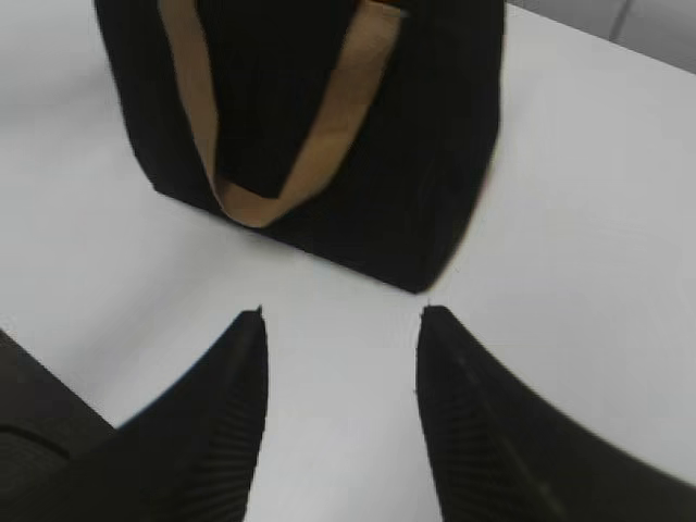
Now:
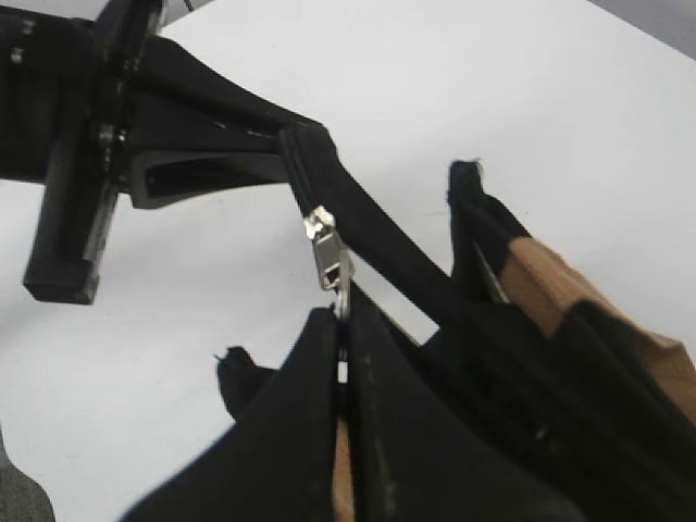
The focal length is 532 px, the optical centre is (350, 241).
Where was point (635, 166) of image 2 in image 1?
out of view
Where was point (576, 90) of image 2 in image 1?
out of view
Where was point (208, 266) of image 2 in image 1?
[60, 83]
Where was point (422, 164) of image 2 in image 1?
out of view
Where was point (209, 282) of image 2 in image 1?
[64, 92]
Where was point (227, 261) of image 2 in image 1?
[77, 77]
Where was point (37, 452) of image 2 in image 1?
out of view
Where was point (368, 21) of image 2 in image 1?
out of view
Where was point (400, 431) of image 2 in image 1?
on the gripper
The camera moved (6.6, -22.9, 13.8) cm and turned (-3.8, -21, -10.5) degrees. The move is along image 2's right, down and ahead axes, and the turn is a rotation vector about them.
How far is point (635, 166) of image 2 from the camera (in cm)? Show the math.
In image 1: out of view, so can't triangulate
Estimated depth: about 34.7 cm
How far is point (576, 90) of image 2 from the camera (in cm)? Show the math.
In image 1: out of view, so can't triangulate
Estimated depth: about 38.8 cm
